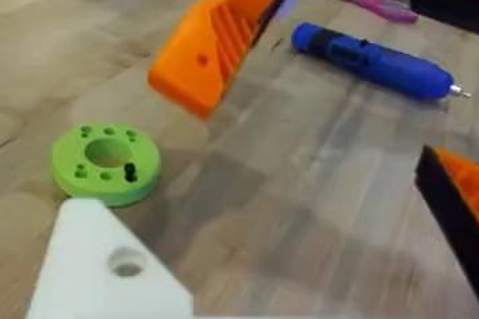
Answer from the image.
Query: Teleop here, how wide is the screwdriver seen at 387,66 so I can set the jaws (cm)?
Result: 4.4 centimeters
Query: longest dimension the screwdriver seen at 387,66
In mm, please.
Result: 249 millimeters
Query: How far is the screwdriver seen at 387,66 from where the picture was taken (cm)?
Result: 60.6 centimeters
